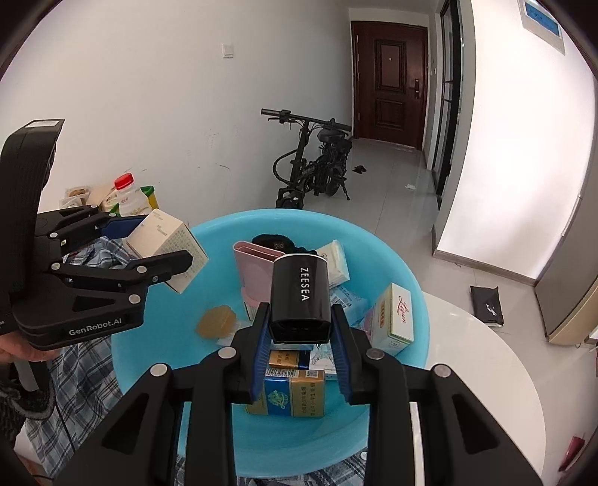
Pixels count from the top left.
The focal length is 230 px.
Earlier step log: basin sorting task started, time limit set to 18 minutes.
<question>does the spot at x=338, y=331 sit further than 40 millimeters away from the lens
Reply YES or NO.</question>
<answer>YES</answer>
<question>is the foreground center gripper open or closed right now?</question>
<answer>It's closed around a black item held between its fingertips.</answer>
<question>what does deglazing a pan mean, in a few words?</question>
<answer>Loosening browned bits with liquid</answer>
<question>Depth to the spot at x=201, y=150, please. Reply in plain English.</question>
<answer>About 984 millimeters from the camera.</answer>
<question>Can you measure the black glossy ZEESEA case seen at x=301, y=297 to the spot at x=215, y=368? Reply in plain English.</question>
<answer>Best guess: 53 millimeters.</answer>
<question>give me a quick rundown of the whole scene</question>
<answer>A light blue plastic basin holding small boxes, packets and other items sits in front of the camera, with a plaid cloth around it. Two black gripper devices are in view, one in the foreground and one on the left. Behind them are a tiled floor, a black bike against a white wall and a dark brown door.</answer>
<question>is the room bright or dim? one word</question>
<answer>Bright</answer>
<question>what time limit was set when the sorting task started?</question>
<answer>The time limit was set to 18 minutes.</answer>
<question>Estimate depth: the black glossy ZEESEA case seen at x=301, y=297. Reply in plain English.</question>
<answer>Roughly 108 millimeters.</answer>
